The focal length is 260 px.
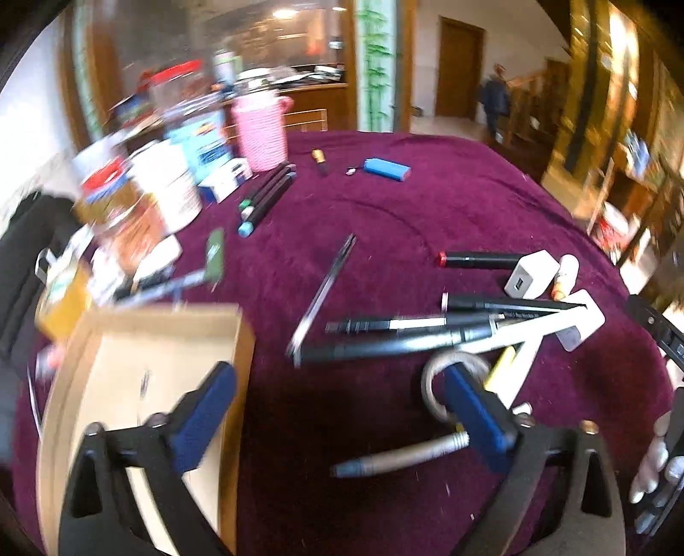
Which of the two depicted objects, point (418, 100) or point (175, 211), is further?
point (418, 100)

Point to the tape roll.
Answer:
(432,385)

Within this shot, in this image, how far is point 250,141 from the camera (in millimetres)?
364

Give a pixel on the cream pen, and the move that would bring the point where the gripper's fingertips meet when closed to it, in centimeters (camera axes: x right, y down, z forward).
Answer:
[402, 460], offset (3.9, 7.1, 0.2)

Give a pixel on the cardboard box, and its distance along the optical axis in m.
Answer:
(141, 385), 0.162 m

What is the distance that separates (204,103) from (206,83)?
4.2 centimetres

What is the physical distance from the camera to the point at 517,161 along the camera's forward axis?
2073 mm

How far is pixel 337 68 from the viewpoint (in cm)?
83.2

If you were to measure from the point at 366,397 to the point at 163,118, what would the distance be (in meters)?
0.452

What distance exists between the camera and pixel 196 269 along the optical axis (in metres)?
0.257

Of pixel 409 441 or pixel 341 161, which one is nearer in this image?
pixel 409 441

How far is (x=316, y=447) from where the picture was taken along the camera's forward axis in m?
0.146

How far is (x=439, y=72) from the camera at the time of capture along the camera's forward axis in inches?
120.70

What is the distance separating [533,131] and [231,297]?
11.709ft

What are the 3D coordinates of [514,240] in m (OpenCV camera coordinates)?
(0.223, -0.061, 0.279)

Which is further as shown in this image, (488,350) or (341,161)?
(341,161)

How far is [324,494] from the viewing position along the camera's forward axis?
0.125 m

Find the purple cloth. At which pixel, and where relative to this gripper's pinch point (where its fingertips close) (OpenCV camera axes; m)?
[428, 205], offset (0.118, -0.144, 0.195)

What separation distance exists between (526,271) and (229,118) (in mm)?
1140

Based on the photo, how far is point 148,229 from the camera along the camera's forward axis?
0.808 feet

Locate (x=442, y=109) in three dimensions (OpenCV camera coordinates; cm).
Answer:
(180.9, -315.5, 360.9)
